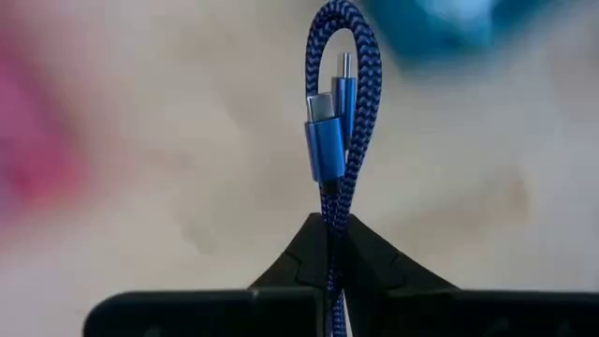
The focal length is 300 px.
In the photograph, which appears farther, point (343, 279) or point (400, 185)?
point (400, 185)

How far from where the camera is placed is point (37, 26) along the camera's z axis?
196 millimetres

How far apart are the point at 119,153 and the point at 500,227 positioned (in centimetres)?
28.6

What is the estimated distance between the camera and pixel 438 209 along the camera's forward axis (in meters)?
0.23

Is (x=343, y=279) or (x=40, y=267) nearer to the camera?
(x=343, y=279)

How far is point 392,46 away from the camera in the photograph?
0.704 ft

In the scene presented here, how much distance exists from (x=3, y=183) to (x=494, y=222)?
35.2 cm

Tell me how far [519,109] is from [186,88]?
244 mm

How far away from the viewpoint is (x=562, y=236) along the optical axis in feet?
0.78

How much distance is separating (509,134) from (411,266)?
0.21 m

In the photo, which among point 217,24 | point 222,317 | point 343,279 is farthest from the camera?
point 217,24

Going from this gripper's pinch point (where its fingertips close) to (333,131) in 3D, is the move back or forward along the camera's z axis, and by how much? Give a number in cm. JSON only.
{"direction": "back", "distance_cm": 1.9}

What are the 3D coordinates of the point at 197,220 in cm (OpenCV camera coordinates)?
(-7.4, 3.5, 21.5)

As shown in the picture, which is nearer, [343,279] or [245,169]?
[343,279]

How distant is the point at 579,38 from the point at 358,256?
0.900 feet

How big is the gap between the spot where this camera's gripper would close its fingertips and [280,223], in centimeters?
11.5

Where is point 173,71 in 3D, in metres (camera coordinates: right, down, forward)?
(-0.087, -0.068, 0.205)

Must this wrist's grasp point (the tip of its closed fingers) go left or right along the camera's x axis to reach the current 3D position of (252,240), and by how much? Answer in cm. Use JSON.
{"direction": "left", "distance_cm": 4.6}

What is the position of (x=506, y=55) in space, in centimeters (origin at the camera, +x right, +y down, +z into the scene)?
(15.2, -8.6, 22.2)

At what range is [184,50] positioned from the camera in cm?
20.4

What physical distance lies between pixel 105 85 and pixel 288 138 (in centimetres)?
12.8

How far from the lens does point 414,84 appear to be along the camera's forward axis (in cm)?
21.9

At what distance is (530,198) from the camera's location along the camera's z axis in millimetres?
233

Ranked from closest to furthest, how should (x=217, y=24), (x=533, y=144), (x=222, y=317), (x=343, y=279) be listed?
(x=222, y=317), (x=343, y=279), (x=217, y=24), (x=533, y=144)

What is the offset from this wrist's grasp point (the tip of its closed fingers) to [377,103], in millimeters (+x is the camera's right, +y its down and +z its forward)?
(12, -39, -21)

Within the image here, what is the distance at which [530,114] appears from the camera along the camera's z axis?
0.23 m

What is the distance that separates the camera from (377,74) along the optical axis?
0.09 metres
